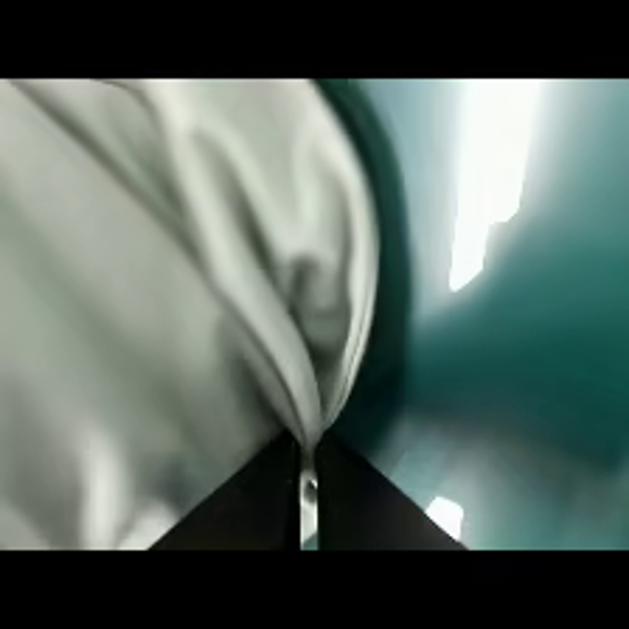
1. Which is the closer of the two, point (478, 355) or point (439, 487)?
Point (478, 355) is nearer the lens.
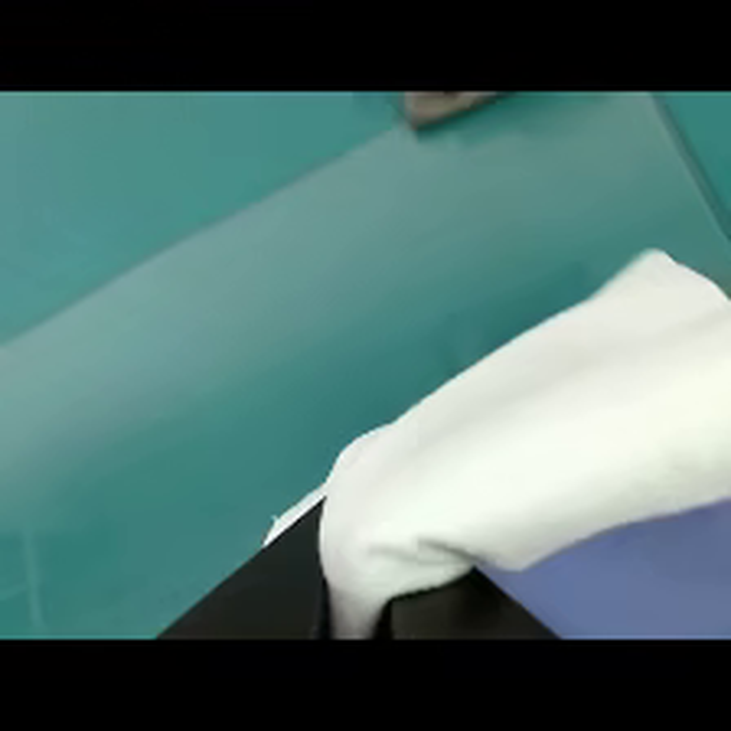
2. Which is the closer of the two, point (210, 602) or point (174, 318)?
Point (210, 602) is nearer the lens.
